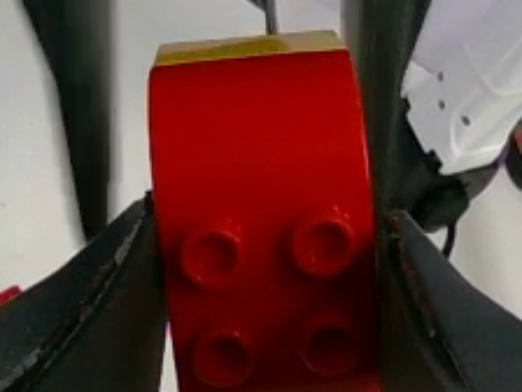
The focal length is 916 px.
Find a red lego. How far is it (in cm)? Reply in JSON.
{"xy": [269, 250], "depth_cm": 13.1}
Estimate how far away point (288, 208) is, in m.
0.130
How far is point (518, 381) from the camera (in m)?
0.078
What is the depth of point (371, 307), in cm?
13.2
